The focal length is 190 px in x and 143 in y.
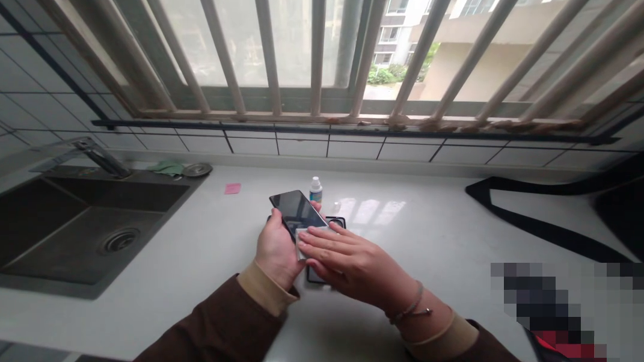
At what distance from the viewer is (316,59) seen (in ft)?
1.208

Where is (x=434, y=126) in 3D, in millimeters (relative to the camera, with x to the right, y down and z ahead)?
(274, -180, 491)

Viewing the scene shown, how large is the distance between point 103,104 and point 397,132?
2.600ft

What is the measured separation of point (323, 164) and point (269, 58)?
0.388 m

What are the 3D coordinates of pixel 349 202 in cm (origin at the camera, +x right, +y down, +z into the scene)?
(11.8, 12.6, 87.9)

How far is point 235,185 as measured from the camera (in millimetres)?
541

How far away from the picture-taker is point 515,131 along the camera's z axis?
0.503m

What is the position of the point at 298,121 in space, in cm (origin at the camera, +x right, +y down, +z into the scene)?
(-6.2, -21.1, 48.9)

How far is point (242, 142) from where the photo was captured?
1.804 ft

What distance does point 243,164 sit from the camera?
612mm

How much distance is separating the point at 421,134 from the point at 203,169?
2.123 ft

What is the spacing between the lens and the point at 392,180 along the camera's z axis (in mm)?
673

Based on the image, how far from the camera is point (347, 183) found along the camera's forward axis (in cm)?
73.5

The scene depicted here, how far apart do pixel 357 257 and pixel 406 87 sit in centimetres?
45.8

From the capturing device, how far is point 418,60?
37.5 centimetres

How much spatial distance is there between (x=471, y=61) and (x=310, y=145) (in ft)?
1.329

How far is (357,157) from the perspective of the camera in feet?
1.928
